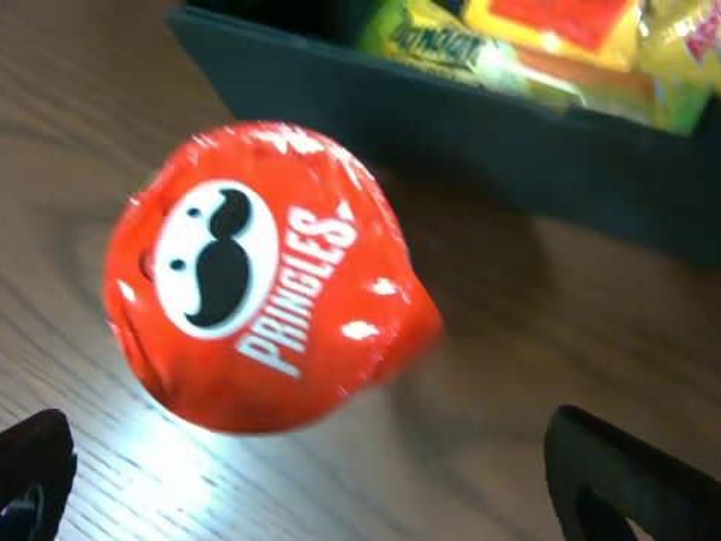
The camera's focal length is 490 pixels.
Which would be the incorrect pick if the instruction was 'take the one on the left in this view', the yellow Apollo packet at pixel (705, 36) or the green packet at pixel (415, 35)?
The yellow Apollo packet
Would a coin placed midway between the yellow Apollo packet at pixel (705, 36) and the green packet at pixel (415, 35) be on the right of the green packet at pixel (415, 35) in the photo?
Yes
